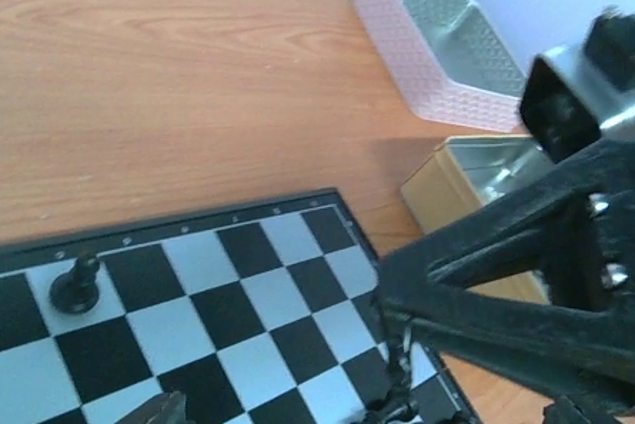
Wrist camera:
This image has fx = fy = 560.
**Question:** Do you know how wide the small black pawn seen at column 74, row 291 is?
**Answer:** 1.8 cm

**Question:** How far off is the board seen at column 237, row 306 from the small black pawn seen at column 74, row 291?
**Answer:** 7.9 cm

**Question:** What depth does the camera see the board seen at column 237, row 306 at?
**Answer:** 28.7 cm

